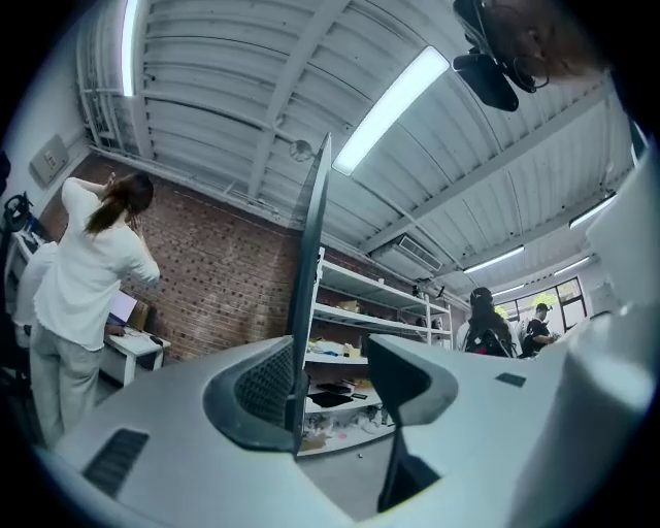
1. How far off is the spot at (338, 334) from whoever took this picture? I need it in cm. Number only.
194.5
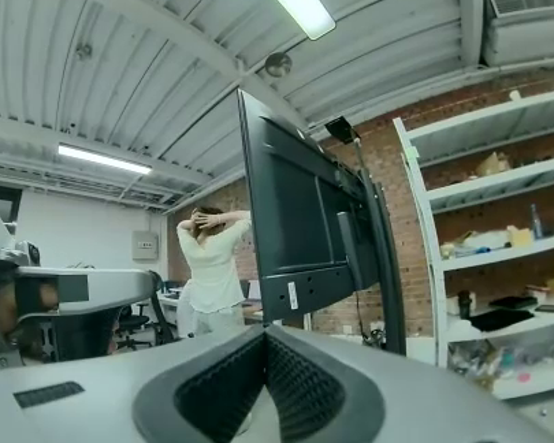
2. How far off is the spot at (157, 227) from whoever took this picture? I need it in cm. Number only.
425.3
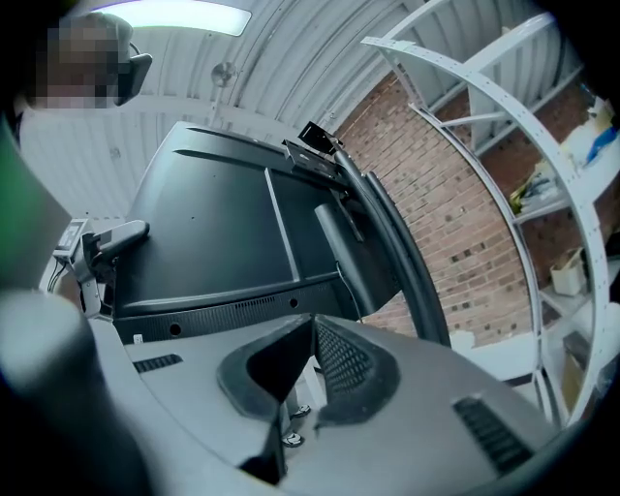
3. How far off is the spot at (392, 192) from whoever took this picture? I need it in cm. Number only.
94.5
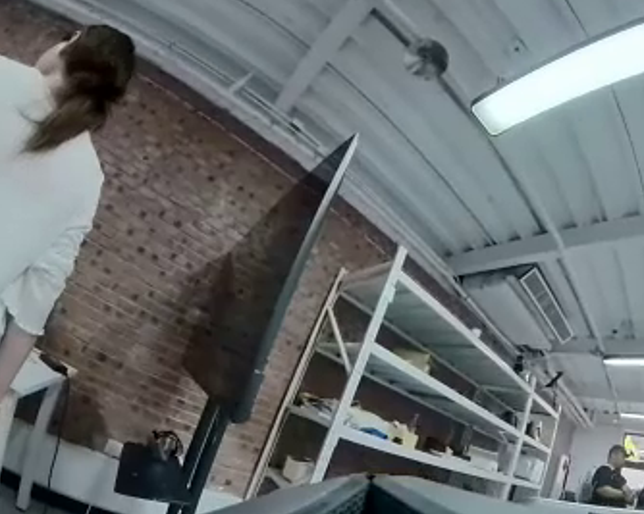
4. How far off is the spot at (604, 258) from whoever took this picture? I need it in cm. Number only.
174.7
